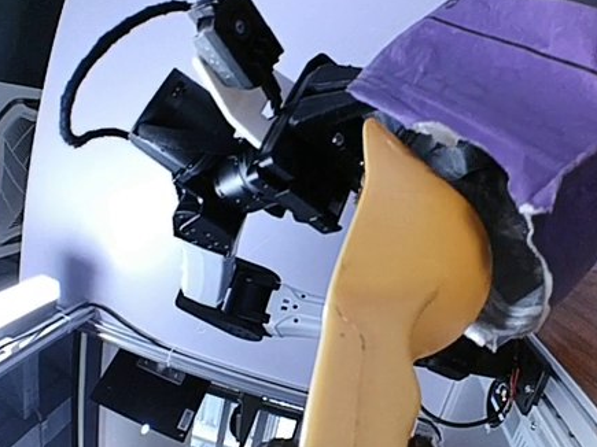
Along the camera's viewing axis, how much farther is the spot at (x=96, y=347) than the spot at (x=0, y=280)? Measure in cm.
Depth difference is 108.2 centimeters.
Along the camera's viewing axis, how much farther is the spot at (x=124, y=104) than the spot at (x=415, y=200)? Measure in cm.
Depth difference is 67.2 centimeters.
Along the camera's viewing axis, how much farther is the spot at (x=133, y=165) than the spot at (x=363, y=444)? Measure in cm.
Depth difference is 72.8 centimeters.
